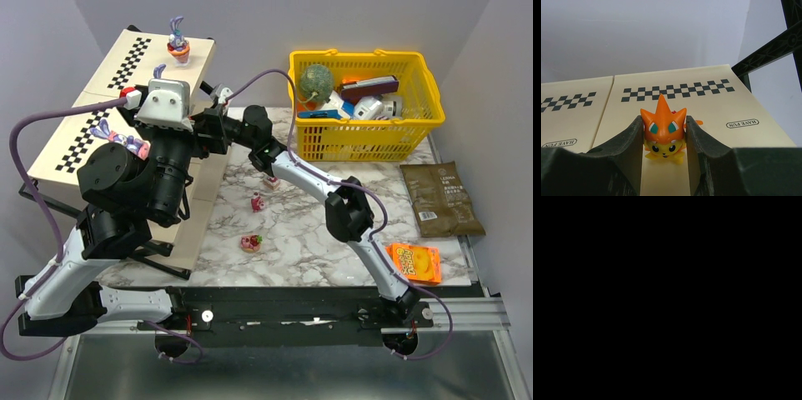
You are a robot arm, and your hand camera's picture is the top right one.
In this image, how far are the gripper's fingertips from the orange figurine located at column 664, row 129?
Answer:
2.5 cm
